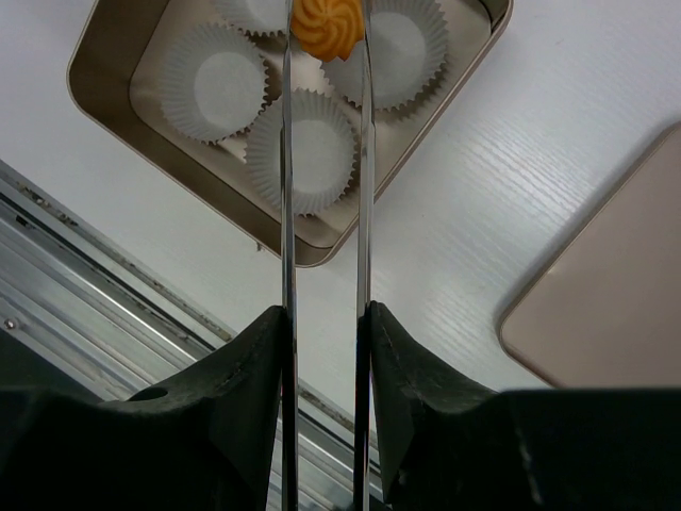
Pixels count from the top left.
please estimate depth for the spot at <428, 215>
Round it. 28 cm
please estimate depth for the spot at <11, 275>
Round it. 34 cm
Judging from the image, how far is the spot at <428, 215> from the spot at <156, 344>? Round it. 24 cm
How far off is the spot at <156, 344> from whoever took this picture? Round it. 34 cm
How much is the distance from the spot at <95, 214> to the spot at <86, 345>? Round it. 11 cm
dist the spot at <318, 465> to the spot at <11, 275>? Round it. 30 cm
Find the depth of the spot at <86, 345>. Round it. 35 cm
